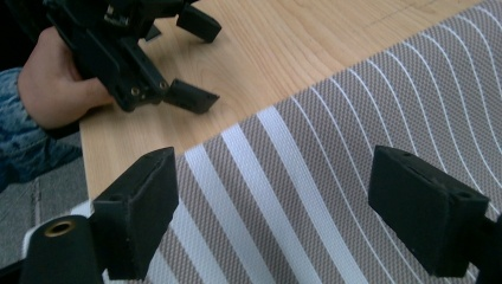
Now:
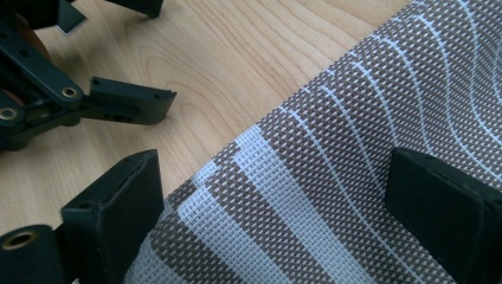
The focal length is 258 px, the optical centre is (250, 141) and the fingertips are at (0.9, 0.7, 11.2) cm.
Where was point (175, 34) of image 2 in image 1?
[224, 57]
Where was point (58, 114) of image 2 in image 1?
[155, 95]
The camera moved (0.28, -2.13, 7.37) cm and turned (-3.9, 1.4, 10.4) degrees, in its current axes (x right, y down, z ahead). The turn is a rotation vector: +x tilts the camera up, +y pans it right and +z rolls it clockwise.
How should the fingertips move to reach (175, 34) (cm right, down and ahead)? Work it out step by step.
In image 1: (224, 57)
Lens distortion: small
Corrected for the turn = (224, 57) rotated by (3.9, -1.4, -10.4) degrees = (200, 44)
Disparity in x = 200 - 175 = 25 px
Pixels from centre = 200 - 250 = -50 px
Depth = (focal length * move right - pixels from centre * move ahead) / disparity = (258 * 0.28 - (-50) * 7.37) / 25 = (72.24 - (-368.5)) / 25 = 440.74 / 25 = 17.6 cm
Right of the camera = (x - centre x) * depth / focal length = (175 - 250) * 17.6 / 258 = -5.1 cm
Down from the camera = (y - centre y) * depth / focal length = (34 - 141) * 17.6 / 258 = -7.3 cm
From the fingertips = (right, down, depth) - fingertips = (-5.1, -7.3, 17.6) - (0.9, 0.7, 11.2) = (-6.0, -8.0, 6.4) cm
Would the fingertips close on that exact spot? no
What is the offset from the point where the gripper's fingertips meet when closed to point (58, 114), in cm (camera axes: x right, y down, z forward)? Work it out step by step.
In image 1: (155, 95)
Lens distortion: small
Corrected for the turn = (155, 95) rotated by (3.9, -1.4, -10.4) degrees = (138, 95)
Disparity in x = 138 - 58 = 80 px
Pixels from centre = 138 - 250 = -112 px
Depth = (focal length * move right - pixels from centre * move ahead) / disparity = (258 * 0.28 - (-112) * 7.37) / 80 = (72.24 - (-825.44)) / 80 = 897.68 / 80 = 11.2 cm
Right of the camera = (x - centre x) * depth / focal length = (58 - 250) * 11.2 / 258 = -8.3 cm
Down from the camera = (y - centre y) * depth / focal length = (114 - 141) * 11.2 / 258 = -1.2 cm
From the fingertips = (right, down, depth) - fingertips = (-8.3, -1.2, 11.2) - (0.9, 0.7, 11.2) = (-9.2, -1.9, 0.0) cm
Would the fingertips close on that exact spot? no
